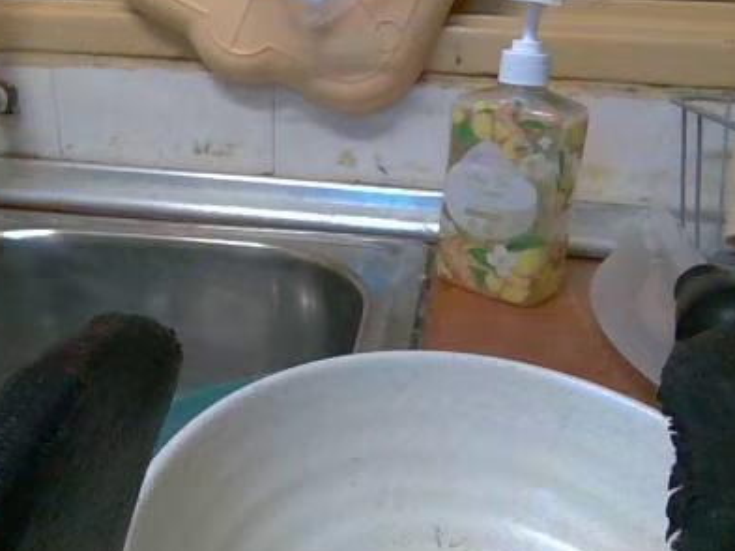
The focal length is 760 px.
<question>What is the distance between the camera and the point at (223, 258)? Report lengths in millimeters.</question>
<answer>532 mm</answer>
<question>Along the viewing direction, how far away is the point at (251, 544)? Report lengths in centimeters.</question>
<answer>20.1 cm</answer>
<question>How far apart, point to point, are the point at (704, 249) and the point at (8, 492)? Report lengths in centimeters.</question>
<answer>51.1 cm</answer>
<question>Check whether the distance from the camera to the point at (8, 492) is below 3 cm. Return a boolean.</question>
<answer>false</answer>
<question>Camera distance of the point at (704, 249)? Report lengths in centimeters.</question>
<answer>50.3 cm</answer>
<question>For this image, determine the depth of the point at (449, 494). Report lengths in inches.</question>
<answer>9.1 in</answer>
